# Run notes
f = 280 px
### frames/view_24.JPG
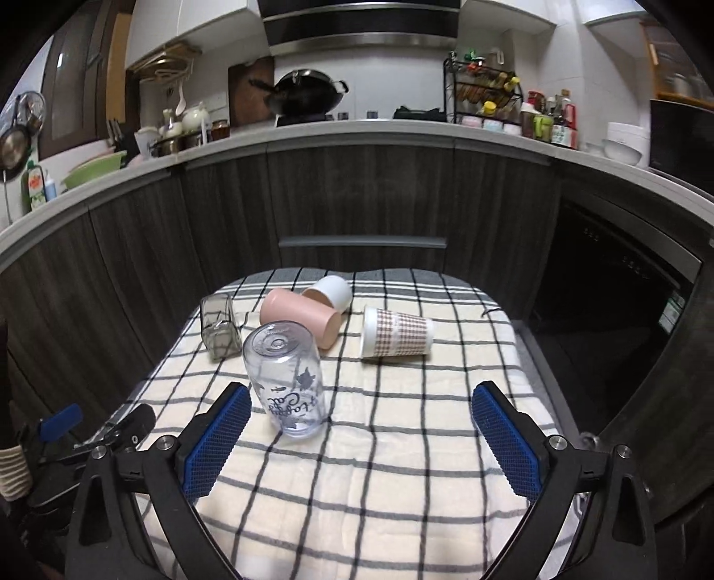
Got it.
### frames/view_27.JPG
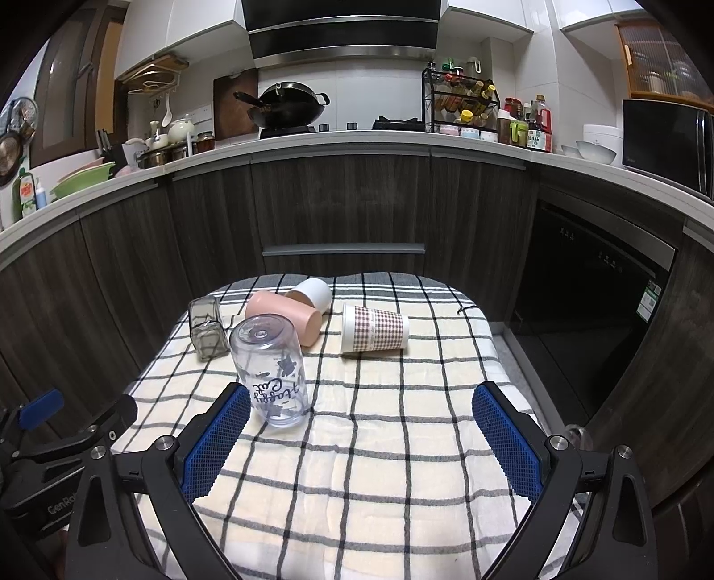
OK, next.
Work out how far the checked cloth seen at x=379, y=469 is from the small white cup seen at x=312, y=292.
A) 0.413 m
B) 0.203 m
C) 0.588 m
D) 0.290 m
D
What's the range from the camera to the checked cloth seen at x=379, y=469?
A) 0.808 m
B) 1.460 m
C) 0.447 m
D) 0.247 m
D
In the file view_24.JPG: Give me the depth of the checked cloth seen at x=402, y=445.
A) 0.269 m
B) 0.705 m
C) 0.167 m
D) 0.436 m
A
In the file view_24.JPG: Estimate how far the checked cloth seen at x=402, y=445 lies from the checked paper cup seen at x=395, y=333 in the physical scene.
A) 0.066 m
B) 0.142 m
B
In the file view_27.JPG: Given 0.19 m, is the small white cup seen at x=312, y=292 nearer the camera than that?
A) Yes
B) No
B
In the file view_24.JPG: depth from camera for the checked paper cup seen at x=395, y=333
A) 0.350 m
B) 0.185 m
A
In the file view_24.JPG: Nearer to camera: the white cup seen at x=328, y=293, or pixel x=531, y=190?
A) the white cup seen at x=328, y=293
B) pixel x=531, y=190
A
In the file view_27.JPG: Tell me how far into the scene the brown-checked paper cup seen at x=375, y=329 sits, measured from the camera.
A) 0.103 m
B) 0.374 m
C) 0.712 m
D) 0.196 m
B
